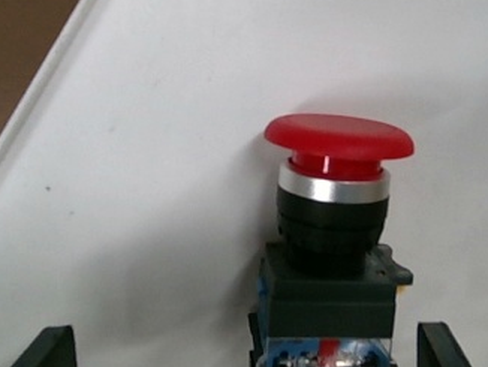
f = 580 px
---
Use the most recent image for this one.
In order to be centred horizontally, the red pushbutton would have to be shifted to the left.
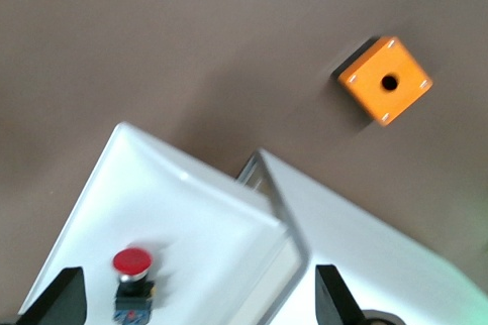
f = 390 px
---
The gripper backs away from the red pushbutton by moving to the right.
